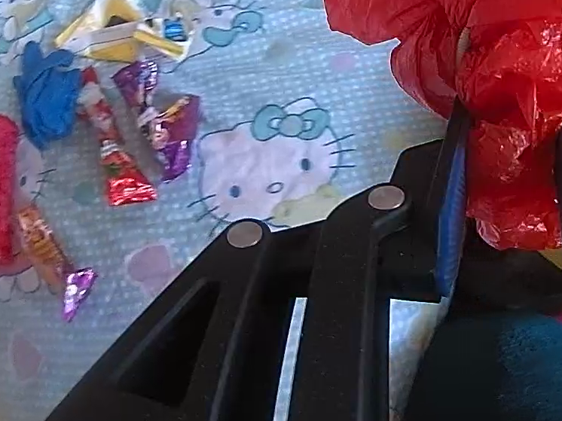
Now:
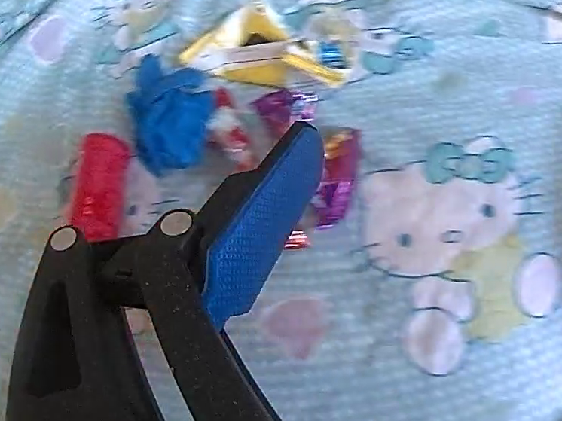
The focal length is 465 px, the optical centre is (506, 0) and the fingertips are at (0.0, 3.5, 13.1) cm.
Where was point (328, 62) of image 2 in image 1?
[171, 36]
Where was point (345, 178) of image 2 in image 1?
[185, 139]
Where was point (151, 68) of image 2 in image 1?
[32, 54]
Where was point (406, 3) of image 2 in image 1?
out of view
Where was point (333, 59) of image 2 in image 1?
[175, 33]
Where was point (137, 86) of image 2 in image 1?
[21, 71]
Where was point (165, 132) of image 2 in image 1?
[41, 108]
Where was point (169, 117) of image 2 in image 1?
[45, 94]
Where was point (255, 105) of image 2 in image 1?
[113, 80]
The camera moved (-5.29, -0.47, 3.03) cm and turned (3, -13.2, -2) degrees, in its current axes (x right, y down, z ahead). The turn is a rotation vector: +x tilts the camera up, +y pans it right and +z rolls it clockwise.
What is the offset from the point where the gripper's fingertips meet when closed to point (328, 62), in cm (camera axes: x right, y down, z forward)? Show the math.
Match in image 1: (171, 36)
Lens distortion: too large to triangulate
Depth ≈ 25.2 cm
Right of the camera ≈ -10.2 cm
Down from the camera ≈ 3.5 cm
Offset = (right, down, depth) − fingertips = (-10.2, 3.5, 25.2) − (0.0, 3.5, 13.1) = (-10.2, 0.0, 12.1) cm
Between the fingers? no
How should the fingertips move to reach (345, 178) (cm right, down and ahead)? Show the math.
Match in image 1: (185, 139)
Lens distortion: too large to triangulate
Depth ≈ 21.2 cm
Right of the camera ≈ -8.1 cm
Down from the camera ≈ 9.0 cm
Offset = (right, down, depth) − fingertips = (-8.1, 9.0, 21.2) − (0.0, 3.5, 13.1) = (-8.1, 5.5, 8.1) cm
Between the fingers? no
